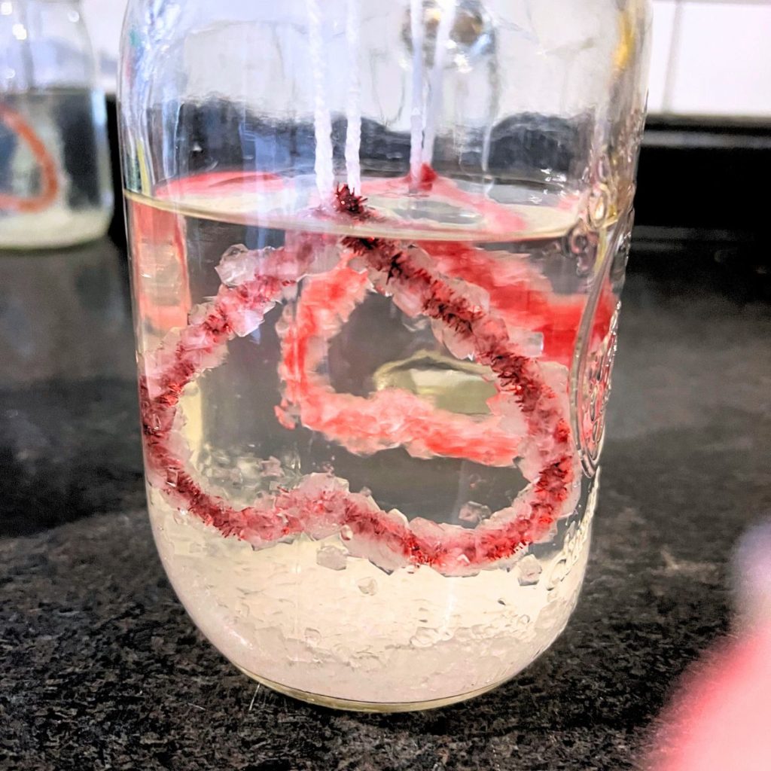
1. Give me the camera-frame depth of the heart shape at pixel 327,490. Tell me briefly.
Somewhere near 22.6 cm.
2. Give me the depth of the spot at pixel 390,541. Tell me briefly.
Somewhere near 22.5 cm.
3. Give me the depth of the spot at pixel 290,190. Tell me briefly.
Somewhere near 24.4 cm.
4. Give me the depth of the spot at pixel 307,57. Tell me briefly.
Somewhere near 24.1 cm.
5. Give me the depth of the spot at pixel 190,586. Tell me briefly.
Somewhere near 24.7 cm.
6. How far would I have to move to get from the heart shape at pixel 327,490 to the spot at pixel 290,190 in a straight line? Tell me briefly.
Close to 5.9 cm.
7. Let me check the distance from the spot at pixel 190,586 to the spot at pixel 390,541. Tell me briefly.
4.5 cm or so.
